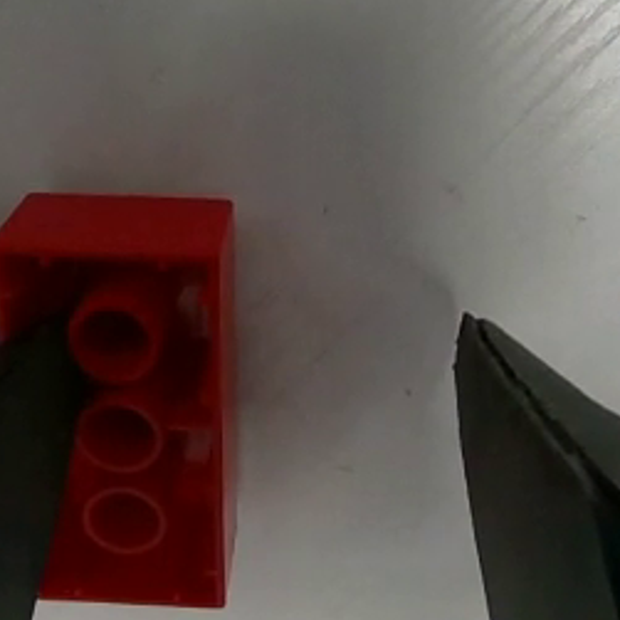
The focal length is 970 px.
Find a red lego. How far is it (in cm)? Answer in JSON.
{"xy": [139, 268], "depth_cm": 13.9}
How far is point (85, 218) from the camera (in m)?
0.140
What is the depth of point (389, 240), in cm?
15.2
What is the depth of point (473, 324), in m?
0.138
